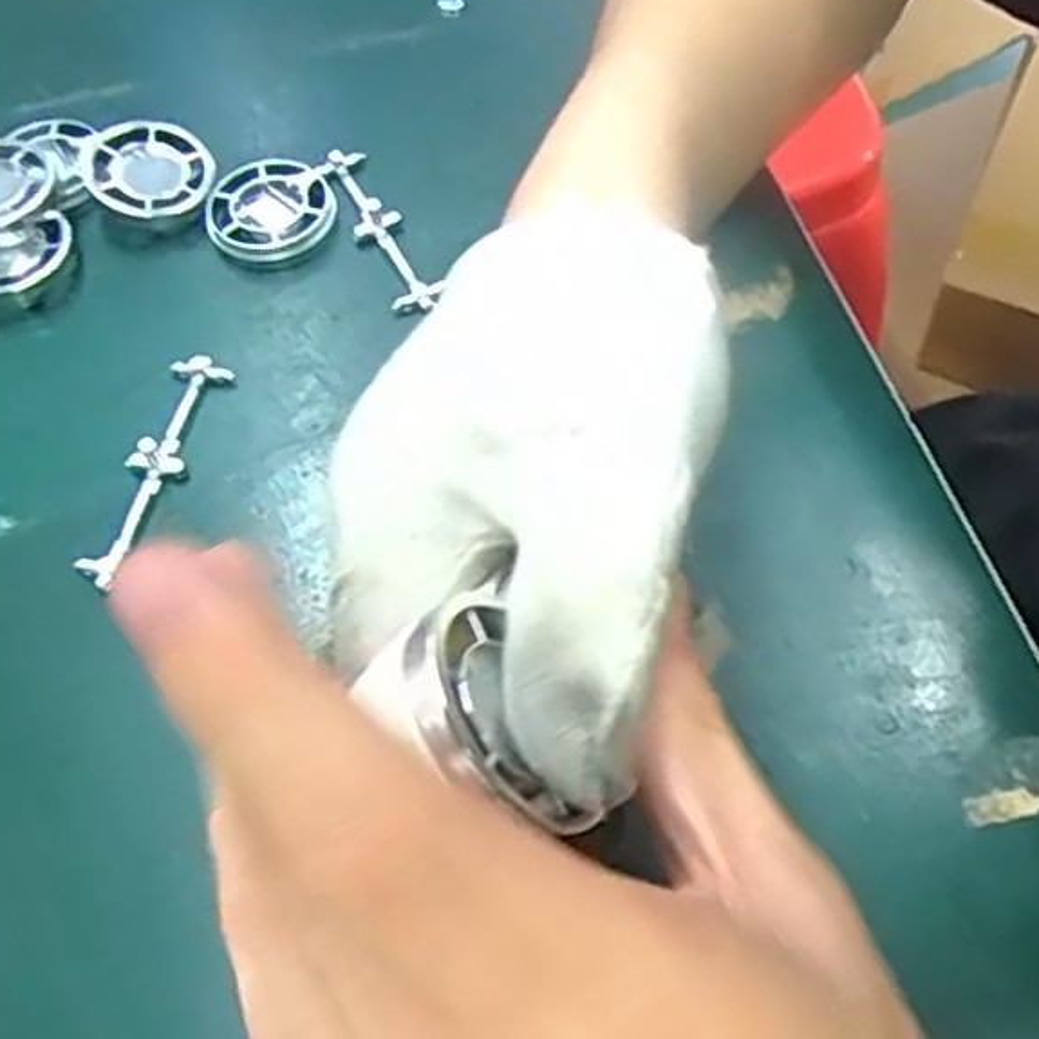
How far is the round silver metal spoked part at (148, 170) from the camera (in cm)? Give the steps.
Endpoints: (80, 168), (217, 168)
Real size ≈ 4.3 cm
Size in pixels = 217 - 80 = 137 px
Focal length ≈ 1110 px
Depth = focal length · real size / size in pixels = 1110 · 4.3 / 137 = 34.8 cm
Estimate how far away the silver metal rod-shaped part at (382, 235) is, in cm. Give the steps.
Endpoints: (336, 149), (424, 313)
Real size ≈ 5.7 cm
Size in pixels = √((424 - 336)² + (313 - 149)²) = 186 px
Depth = focal length · real size / size in pixels = 1110 · 5.7 / 186 = 34.0 cm
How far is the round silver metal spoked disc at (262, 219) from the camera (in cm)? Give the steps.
Endpoints: (203, 212), (338, 212)
Real size ≈ 4.2 cm
Size in pixels = 338 - 203 = 135 px
Depth = focal length · real size / size in pixels = 1110 · 4.2 / 135 = 34.5 cm
